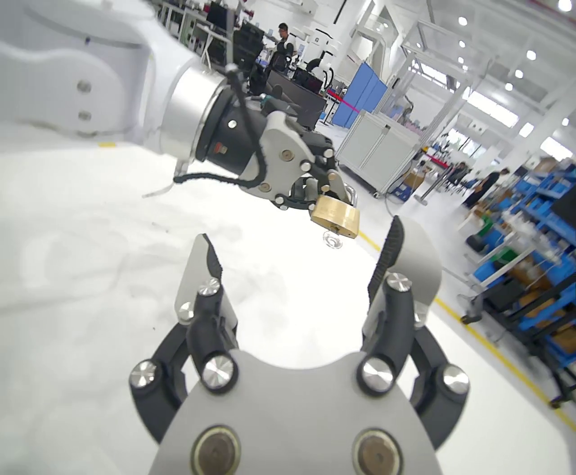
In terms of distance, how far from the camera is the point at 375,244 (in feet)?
6.631

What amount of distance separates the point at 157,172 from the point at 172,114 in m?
0.298

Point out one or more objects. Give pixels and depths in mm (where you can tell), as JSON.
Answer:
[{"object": "small silver key", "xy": [333, 240]}, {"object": "padlock", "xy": [337, 217], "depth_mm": 197}]

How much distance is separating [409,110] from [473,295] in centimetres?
232.3

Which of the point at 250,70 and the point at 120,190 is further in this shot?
the point at 250,70

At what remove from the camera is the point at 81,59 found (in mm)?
107

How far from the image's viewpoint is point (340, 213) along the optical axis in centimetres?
19.9

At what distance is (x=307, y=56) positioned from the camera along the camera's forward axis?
3705mm

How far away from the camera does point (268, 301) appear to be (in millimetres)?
296

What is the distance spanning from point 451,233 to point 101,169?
4.166m

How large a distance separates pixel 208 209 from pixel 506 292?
2.205m

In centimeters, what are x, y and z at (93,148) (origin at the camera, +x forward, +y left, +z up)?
(36.0, 35.8, 13.8)

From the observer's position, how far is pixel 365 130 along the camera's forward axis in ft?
9.839

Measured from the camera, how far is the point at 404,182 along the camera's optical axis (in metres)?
3.423

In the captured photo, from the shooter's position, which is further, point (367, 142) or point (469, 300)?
point (367, 142)

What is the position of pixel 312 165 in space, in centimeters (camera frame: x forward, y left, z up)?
(18.6, -1.7, 5.2)

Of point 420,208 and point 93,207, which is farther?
point 420,208

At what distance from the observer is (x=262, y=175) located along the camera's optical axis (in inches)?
7.40
